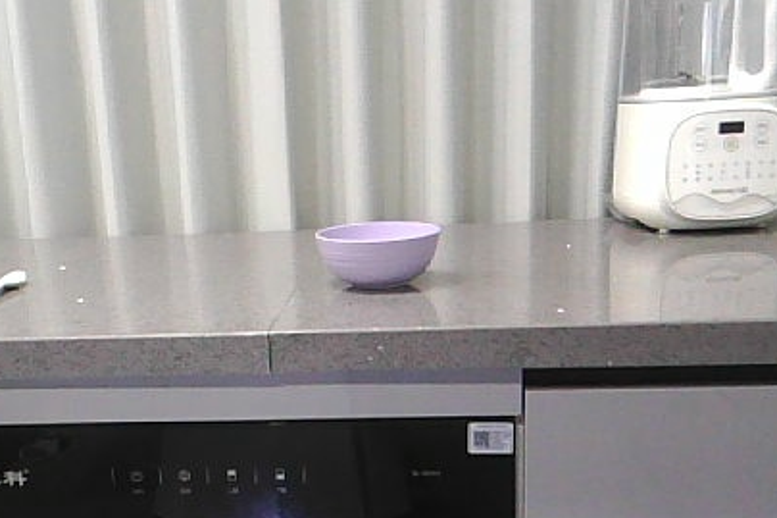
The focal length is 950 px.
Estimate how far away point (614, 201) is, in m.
1.345
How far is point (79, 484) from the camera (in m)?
0.935
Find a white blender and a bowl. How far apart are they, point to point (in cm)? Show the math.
White blender: at (704, 79), depth: about 123.1 cm
Bowl: at (375, 255), depth: about 96.3 cm
Offset in the image plane: about 50.7 cm
Depth offset = 123.1 - 96.3 = 26.8 cm
Distance = sqrt(offset in the image plane^2 + depth offset^2) = sqrt(50.7^2 + 26.8^2) = 57.3 cm
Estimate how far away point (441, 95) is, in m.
1.389
